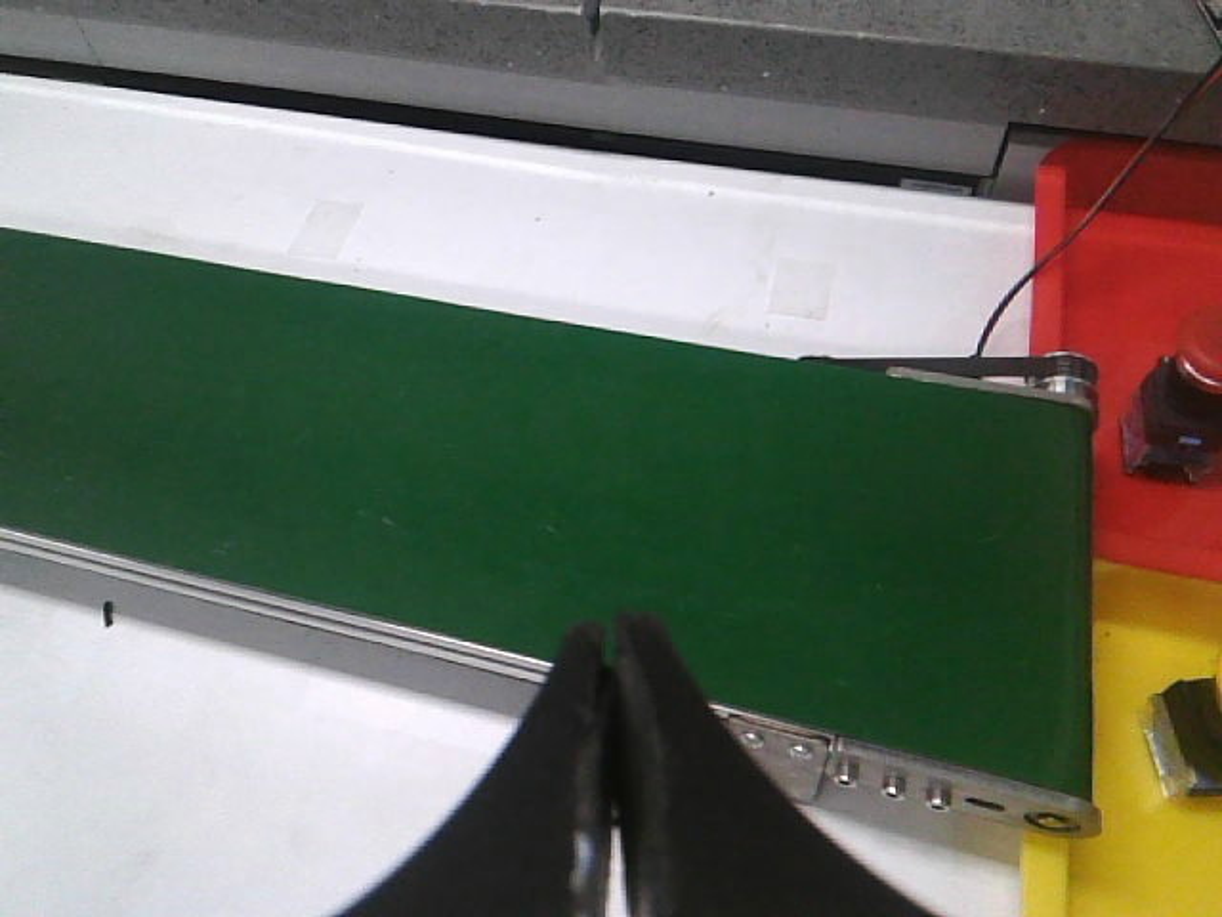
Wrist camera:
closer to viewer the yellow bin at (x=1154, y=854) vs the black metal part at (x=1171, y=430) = The yellow bin.
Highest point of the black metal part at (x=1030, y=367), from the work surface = 2.8 inches.
